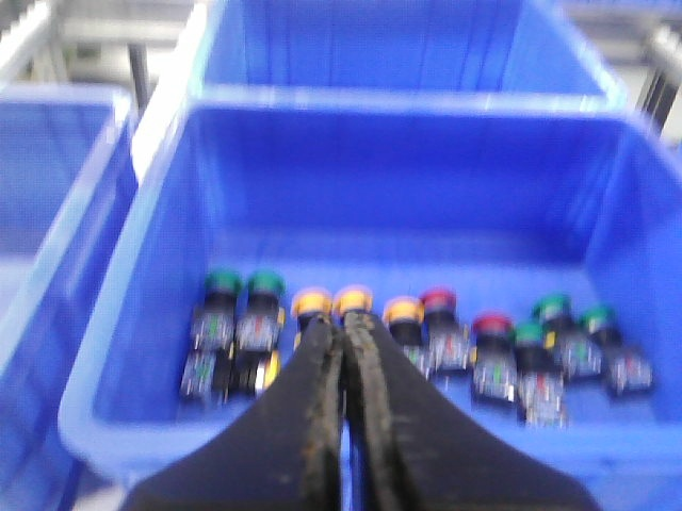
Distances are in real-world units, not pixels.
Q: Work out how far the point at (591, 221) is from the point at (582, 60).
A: Somewhere around 18 cm.
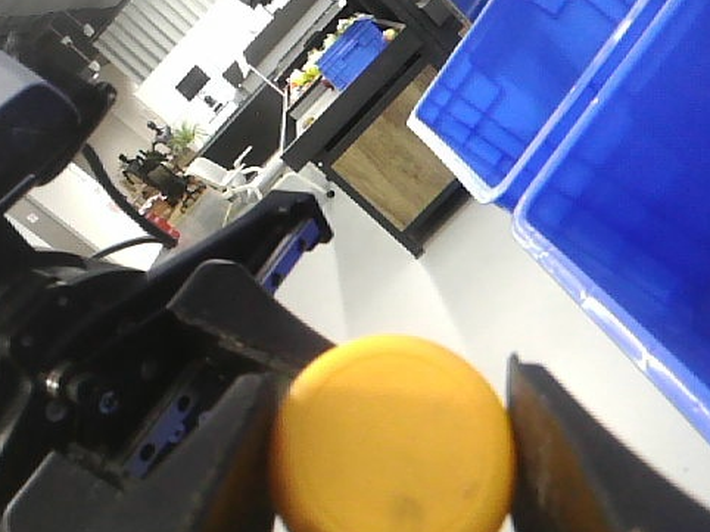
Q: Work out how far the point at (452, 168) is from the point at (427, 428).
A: Somewhere around 59 cm.
